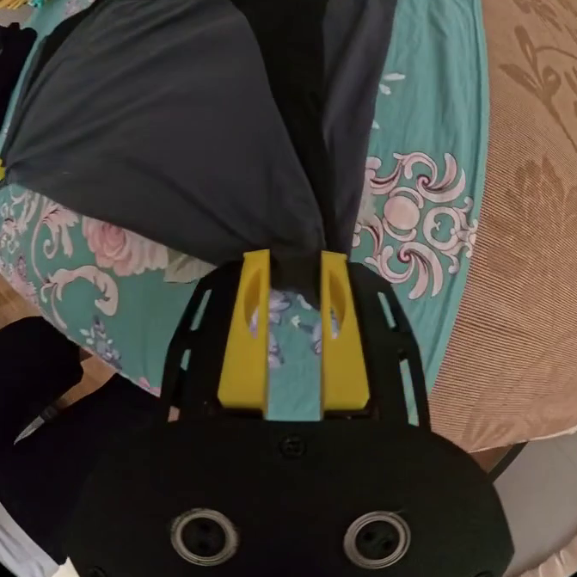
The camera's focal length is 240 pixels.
1. How much more distant from the viewpoint is the spot at (279,415) than the spot at (177,158)? No need to be exact. Spell it out.
Six centimetres.
2. Tell me the distance between the camera and the spot at (303,406). No need to be exact. Spell it out.
Twenty-six centimetres.
3. Checking: how far is the spot at (475,84) from my camera right now? No need to be exact. Spell it out.
Sixteen centimetres.
4. depth from camera for the spot at (342,46)
No need to be exact. Spell it out.
Seventeen centimetres.
5. How far away from the viewer does the spot at (486,146) sit? No need to be exact. Spell it out.
Nineteen centimetres.
6. From where this photo was taken, how far away is the spot at (447,262)? No need to be exact. Spell it out.
Twenty-two centimetres.
